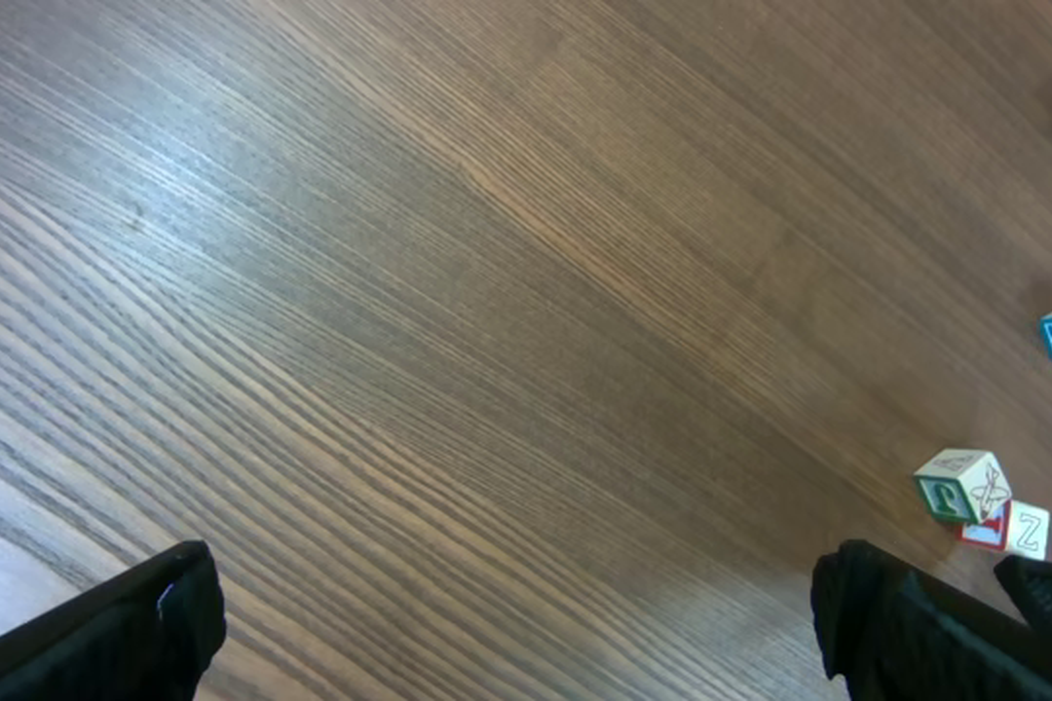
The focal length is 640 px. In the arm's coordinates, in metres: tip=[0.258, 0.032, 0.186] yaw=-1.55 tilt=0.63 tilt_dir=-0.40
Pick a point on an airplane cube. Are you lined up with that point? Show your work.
Airplane cube: at (961, 478)
Going straight down, the gripper lands at: (401, 473)
Error right in the picture ≈ 0.299 m
Error up in the picture ≈ -0.006 m
Picture right, in the arm's axes = (cos(yaw), sin(yaw)) = (cos(-1.55), sin(-1.55)) = (0.021, -1.000)
Picture up, in the arm's axes = (-sin(yaw), cos(yaw)) = (1.000, 0.021)
Move = error right · picture right + error up · picture up = 0.299 · (0.021, -1.000) + (-0.006) · (1.000, 0.021) = (0.000, -0.299) m
Goal = tip + move = (0.258, 0.032) + (0.000, -0.299) = (0.258, -0.267) m
Length of the move = √(0.000² + (-0.299)²) = 0.299 m
Lined up (within 0.02 m)? 0.299 ≥ 0.02, so no
